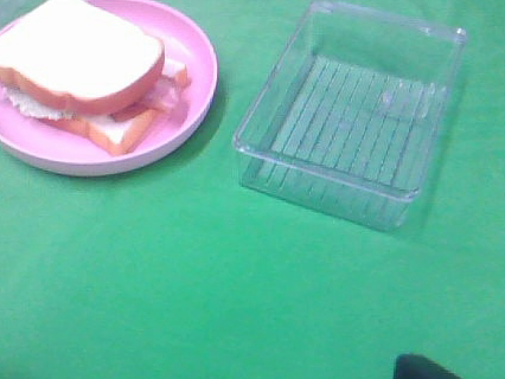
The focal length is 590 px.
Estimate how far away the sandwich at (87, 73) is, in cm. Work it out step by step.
Real size ≈ 15.1 cm
Opposite edges: (2, 33), (169, 112)
Size in pixels = √((169 − 2)² + (112 − 33)²) = 185 px
Distance = focal length × real size / size in pixels = 590 × 15.1 / 185 = 48.2 cm
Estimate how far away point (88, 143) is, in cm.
48.1
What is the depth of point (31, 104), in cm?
48.0
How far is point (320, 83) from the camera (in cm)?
52.0
